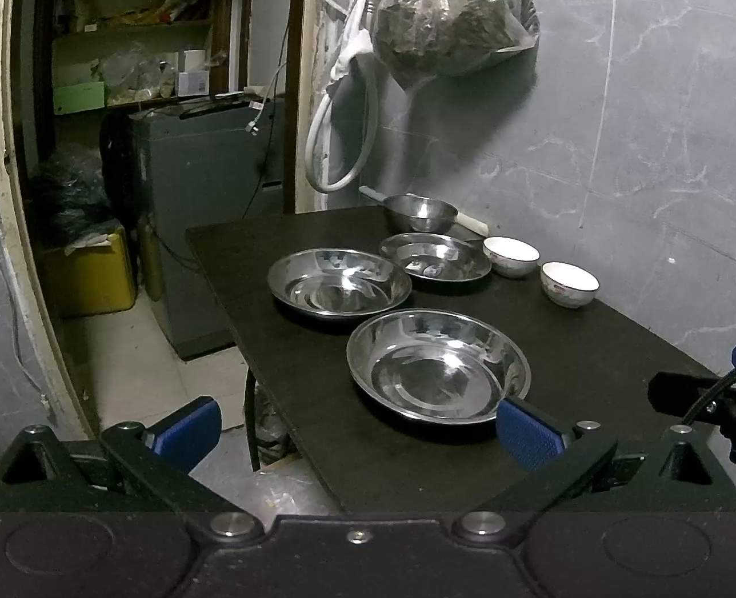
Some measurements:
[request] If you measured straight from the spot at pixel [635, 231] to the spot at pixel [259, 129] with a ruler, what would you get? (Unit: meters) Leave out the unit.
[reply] 1.103
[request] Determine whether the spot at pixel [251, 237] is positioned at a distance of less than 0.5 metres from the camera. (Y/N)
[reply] N.
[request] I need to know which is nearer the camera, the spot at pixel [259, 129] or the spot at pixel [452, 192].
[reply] spot at pixel [452, 192]
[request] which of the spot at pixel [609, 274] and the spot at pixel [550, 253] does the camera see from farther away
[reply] spot at pixel [550, 253]
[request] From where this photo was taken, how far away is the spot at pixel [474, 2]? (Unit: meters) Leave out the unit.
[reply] 0.506
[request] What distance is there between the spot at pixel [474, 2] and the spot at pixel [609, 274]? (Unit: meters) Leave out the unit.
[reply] 0.453
